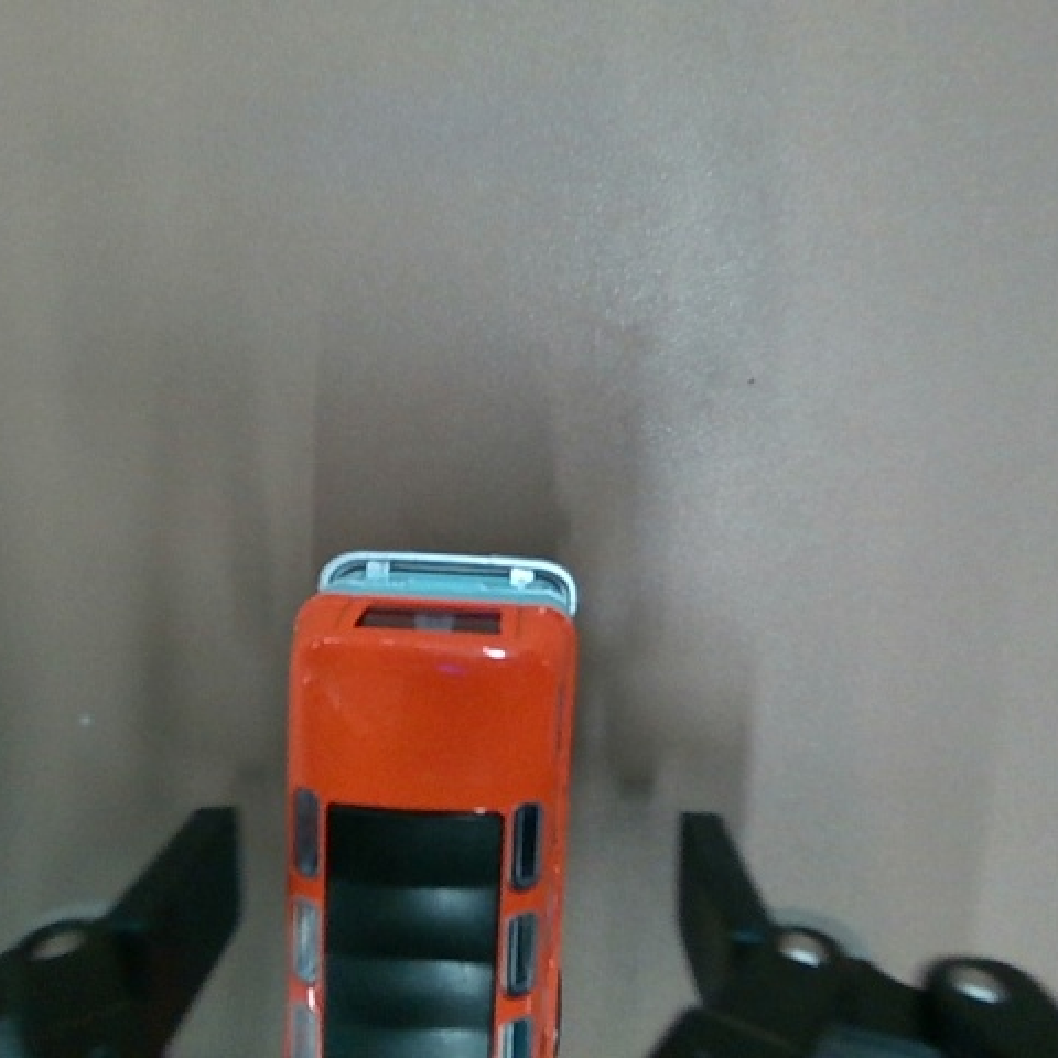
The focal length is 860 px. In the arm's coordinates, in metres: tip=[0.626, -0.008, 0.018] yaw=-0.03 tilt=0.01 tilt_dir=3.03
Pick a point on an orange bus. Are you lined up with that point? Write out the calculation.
Orange bus: pixel (433, 684)
Going straight down, the gripper lands at: (467, 843)
Offset right in the picture ≈ -0.001 m
Offset up in the picture ≈ 0.042 m
Picture right, in the arm's axes = (cos(yaw), sin(yaw)) = (cos(-0.03), sin(-0.03)) = (1.000, -0.030)
Picture up, in the arm's axes = (-sin(yaw), cos(yaw)) = (0.030, 1.000)
Move = offset right * picture right + offset up * picture up = -0.001 * (1.000, -0.030) + 0.042 * (0.030, 1.000) = (0.000, 0.042) m
Target = tip + move = (0.626, -0.008) + (0.000, 0.042) = (0.626, 0.034) m
Distance to move = sqrt(0.000^2 + 0.042^2) = 0.042 m
Lined up (within 0.02 m)? 0.042 >= 0.02, so no
